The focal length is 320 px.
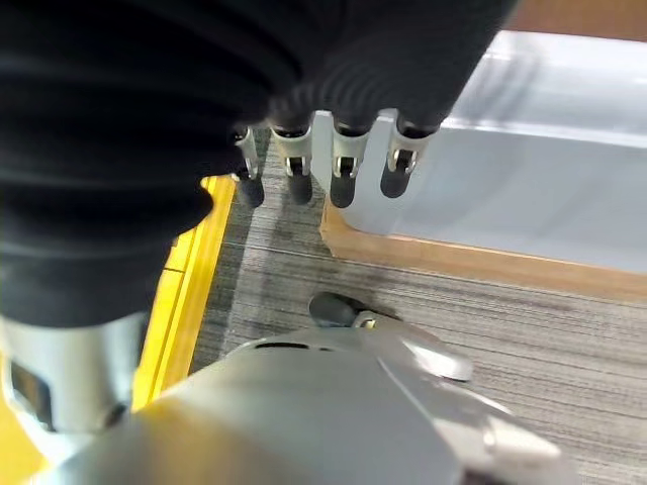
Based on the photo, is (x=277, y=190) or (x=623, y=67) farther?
(x=277, y=190)

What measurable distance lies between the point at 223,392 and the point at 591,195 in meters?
0.27

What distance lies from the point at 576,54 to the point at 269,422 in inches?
7.39

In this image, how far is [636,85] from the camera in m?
0.13

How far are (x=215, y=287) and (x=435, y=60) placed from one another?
0.60 metres

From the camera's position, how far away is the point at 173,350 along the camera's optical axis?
41.3 centimetres

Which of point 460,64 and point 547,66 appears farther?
point 547,66

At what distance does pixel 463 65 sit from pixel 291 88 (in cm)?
3.7

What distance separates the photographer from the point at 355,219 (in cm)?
40.0

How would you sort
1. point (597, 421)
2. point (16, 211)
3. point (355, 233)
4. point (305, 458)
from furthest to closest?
point (597, 421)
point (355, 233)
point (305, 458)
point (16, 211)

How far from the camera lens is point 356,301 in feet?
1.86

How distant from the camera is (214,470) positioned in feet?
0.24

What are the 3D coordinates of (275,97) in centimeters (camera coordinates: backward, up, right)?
(-6.3, 3.1, -0.6)

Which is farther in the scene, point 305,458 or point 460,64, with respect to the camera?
point 305,458

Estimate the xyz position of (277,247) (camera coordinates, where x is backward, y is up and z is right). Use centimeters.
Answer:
(-61.5, 2.0, -5.9)

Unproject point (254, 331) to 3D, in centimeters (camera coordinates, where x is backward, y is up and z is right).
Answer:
(-59.7, -14.0, -10.1)

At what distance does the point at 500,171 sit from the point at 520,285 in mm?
446

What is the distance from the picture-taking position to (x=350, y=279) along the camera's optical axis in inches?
23.01

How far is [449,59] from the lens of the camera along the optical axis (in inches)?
2.50

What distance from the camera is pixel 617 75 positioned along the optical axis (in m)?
0.13

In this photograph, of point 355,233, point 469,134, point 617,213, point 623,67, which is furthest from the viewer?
point 355,233

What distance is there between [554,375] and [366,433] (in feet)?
1.99

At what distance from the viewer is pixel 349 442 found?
105 mm
